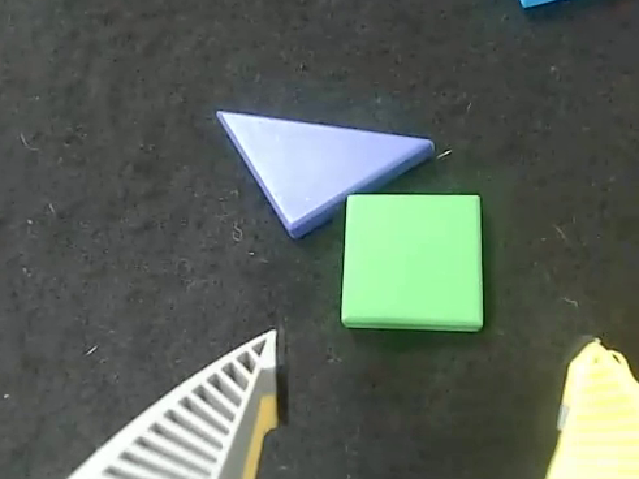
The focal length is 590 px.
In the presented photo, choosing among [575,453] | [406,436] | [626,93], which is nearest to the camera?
[575,453]

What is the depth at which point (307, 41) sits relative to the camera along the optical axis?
7.52 inches

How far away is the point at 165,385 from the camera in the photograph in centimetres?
16.0

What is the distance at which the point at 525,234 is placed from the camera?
6.25 inches

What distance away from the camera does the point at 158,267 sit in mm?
172

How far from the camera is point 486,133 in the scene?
6.70 inches

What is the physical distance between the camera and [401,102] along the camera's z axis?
0.18m

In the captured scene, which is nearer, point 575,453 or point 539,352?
point 575,453

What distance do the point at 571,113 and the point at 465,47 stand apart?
0.04 meters

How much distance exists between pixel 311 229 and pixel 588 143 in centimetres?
8.0

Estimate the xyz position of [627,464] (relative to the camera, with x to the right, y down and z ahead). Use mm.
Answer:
(48, 35, 93)

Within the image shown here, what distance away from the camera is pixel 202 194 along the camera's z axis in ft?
0.58

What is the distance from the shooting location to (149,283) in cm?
17.1

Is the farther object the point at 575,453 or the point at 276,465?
the point at 276,465

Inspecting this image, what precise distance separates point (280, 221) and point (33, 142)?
9.0 centimetres

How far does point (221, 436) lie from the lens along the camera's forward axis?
0.10 meters

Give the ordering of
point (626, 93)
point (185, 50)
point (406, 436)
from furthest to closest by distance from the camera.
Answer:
1. point (185, 50)
2. point (626, 93)
3. point (406, 436)

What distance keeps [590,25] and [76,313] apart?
17.3cm

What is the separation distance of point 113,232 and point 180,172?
2.7cm

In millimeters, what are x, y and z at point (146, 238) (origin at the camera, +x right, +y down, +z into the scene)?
(-52, 0, 176)

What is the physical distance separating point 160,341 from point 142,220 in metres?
0.04

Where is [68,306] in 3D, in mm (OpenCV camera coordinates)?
(-73, 20, 173)
